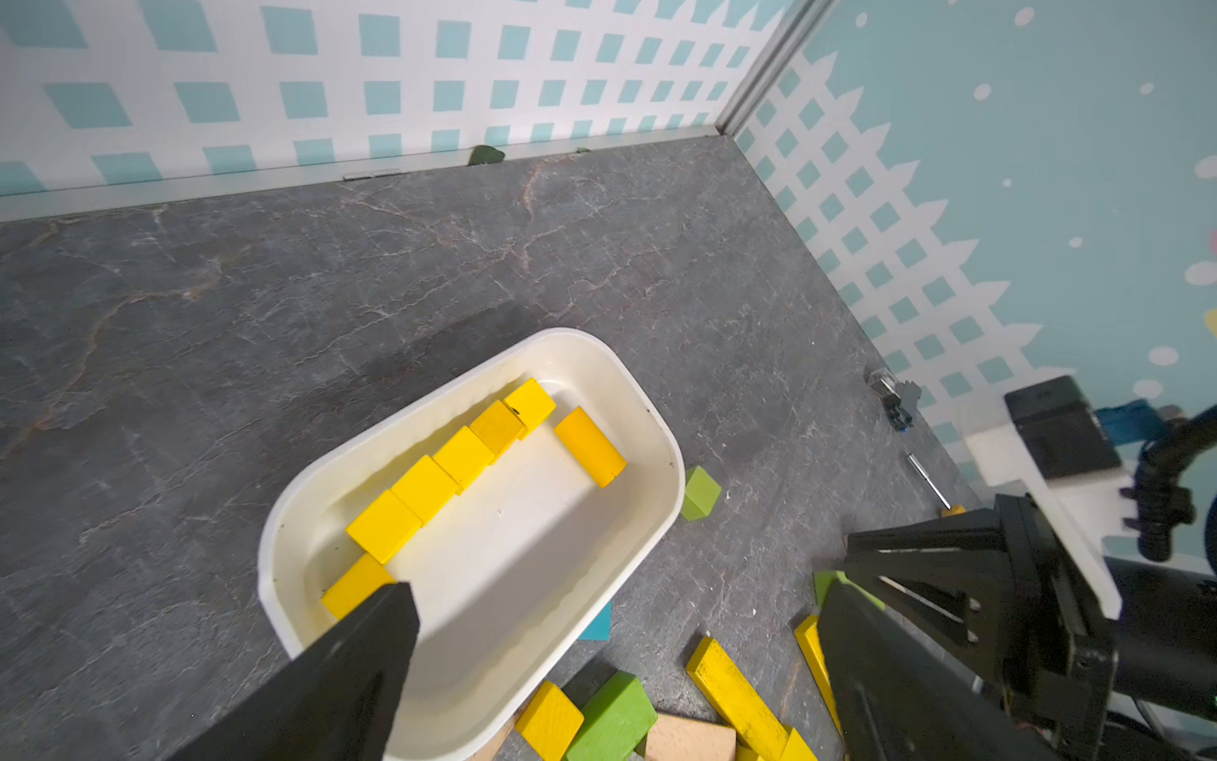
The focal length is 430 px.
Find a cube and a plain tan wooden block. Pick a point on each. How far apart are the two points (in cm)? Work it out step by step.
Cube: at (386, 524), depth ≈ 25.8 cm
Plain tan wooden block: at (695, 735), depth ≈ 30.1 cm
Gap in the image plane ≈ 24.9 cm
Depth gap = 30.1 − 25.8 = 4.3 cm
Distance = √(gap in the image plane² + depth gap²) = √(24.9² + 4.3²) = 25.3 cm
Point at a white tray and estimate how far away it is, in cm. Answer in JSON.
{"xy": [521, 559], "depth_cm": 30.9}
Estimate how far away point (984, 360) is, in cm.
57.1
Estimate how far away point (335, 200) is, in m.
0.357
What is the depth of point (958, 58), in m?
0.491
